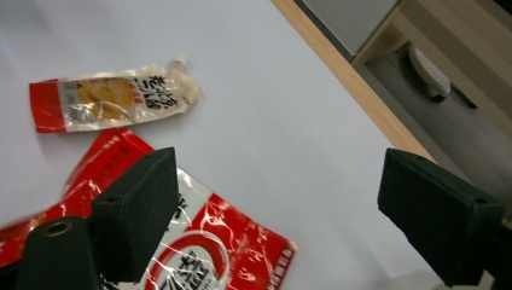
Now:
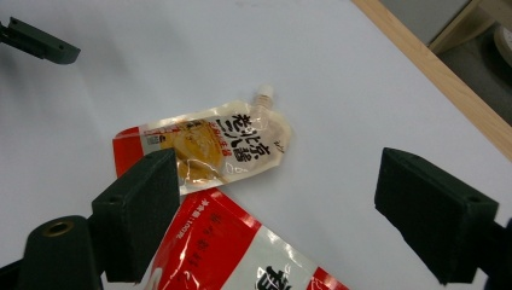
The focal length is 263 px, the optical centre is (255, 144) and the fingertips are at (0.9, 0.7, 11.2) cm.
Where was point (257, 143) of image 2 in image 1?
[168, 98]
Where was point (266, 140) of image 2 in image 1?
[176, 96]
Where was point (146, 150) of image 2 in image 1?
[62, 94]
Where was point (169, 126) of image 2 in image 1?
[88, 79]
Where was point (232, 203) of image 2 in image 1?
[140, 141]
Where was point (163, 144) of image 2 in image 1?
[79, 90]
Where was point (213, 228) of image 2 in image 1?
[120, 157]
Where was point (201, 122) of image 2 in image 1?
[118, 78]
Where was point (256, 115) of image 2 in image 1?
[170, 77]
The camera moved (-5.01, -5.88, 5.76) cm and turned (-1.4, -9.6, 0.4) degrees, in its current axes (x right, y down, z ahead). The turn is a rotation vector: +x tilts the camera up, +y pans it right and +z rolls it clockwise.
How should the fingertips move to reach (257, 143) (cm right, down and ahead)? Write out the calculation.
Same point in image 1: (168, 98)
Lens distortion: small
Corrected for the turn = (168, 98) rotated by (1.4, 9.6, -0.4) degrees = (214, 94)
Disparity in y = 94 − 143 = -49 px
Pixels from centre = 94 − 144 = -50 px
Depth = (focal length × move down − pixels from centre × move ahead) / disparity = (263 × (-5.88) − (-50) × 5.76) / (-49) = (-1546.44 − (-288)) / (-49) = -1258.44 / (-49) = 25.7 cm
Right of the camera = (x − centre x) × depth / focal length = (257 − 255) × 25.7 / 263 = 0.2 cm
Down from the camera = (y − centre y) × depth / focal length = (143 − 144) × 25.7 / 263 = -0.1 cm
From the fingertips = (right, down, depth) − fingertips = (0.2, -0.1, 25.7) − (0.9, 0.7, 11.2) = (-0.7, -0.8, 14.5) cm
Between the fingers? no
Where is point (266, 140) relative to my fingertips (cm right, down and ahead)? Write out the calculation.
Same point in image 1: (176, 96)
Lens distortion: small
Corrected for the turn = (176, 96) rotated by (1.4, 9.6, -0.4) degrees = (222, 92)
Disparity in y = 92 − 140 = -48 px
Pixels from centre = 92 − 144 = -52 px
Depth = (focal length × move down − pixels from centre × move ahead) / disparity = (263 × (-5.88) − (-52) × 5.76) / (-48) = (-1546.44 − (-299.52)) / (-48) = -1246.92 / (-48) = 26.0 cm
Right of the camera = (x − centre x) × depth / focal length = (266 − 255) × 26.0 / 263 = 1.1 cm
Down from the camera = (y − centre y) × depth / focal length = (140 − 144) × 26.0 / 263 = -0.4 cm
From the fingertips = (right, down, depth) − fingertips = (1.1, -0.4, 26.0) − (0.9, 0.7, 11.2) = (0.2, -1.1, 14.8) cm
Between the fingers? no
